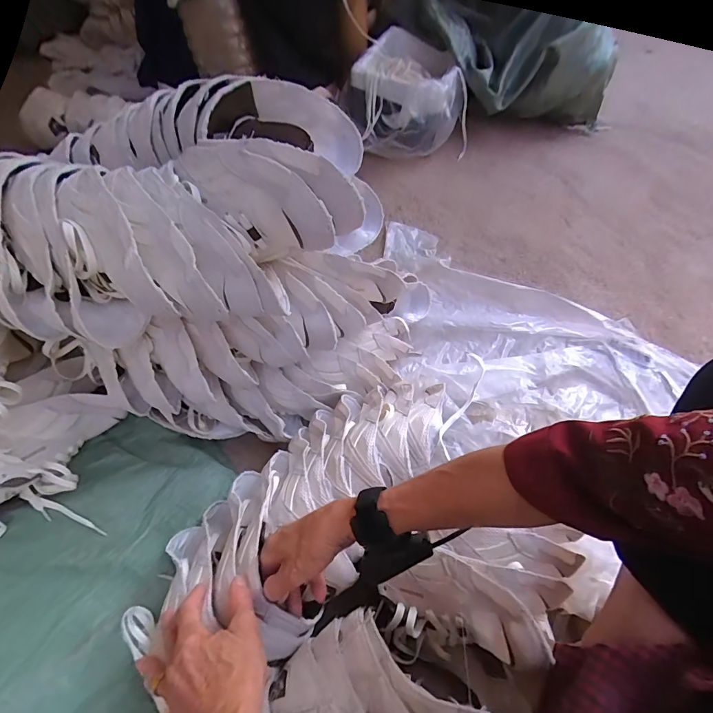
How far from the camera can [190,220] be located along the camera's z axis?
0.386 metres

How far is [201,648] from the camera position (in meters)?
0.345

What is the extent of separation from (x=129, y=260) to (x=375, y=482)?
346mm

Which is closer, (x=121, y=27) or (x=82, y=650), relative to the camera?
(x=82, y=650)

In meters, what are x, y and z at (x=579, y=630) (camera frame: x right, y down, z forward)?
(0.273, 0.336, 0.490)

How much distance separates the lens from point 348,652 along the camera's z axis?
394mm

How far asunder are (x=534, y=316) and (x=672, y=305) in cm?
33.2

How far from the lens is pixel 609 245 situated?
935 mm

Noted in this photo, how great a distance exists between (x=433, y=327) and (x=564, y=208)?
1.762 feet

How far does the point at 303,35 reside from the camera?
0.991 m

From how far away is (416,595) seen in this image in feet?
1.410

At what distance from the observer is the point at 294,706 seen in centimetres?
37.1

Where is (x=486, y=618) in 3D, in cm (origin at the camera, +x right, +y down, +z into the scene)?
(13.4, 27.0, 41.2)

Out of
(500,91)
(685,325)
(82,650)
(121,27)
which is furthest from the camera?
(121,27)

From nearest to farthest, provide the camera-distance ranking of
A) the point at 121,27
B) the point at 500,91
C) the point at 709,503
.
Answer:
the point at 709,503
the point at 500,91
the point at 121,27

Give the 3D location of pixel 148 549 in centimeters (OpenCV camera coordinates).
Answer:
(-27.0, 25.1, 51.9)

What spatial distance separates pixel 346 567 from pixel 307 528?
0.391 ft

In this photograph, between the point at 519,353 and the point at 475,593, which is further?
the point at 519,353

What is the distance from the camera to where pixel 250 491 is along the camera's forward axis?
536 millimetres

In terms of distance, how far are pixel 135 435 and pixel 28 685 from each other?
0.294 metres

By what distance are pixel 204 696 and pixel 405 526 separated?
207 millimetres

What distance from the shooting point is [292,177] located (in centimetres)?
36.8
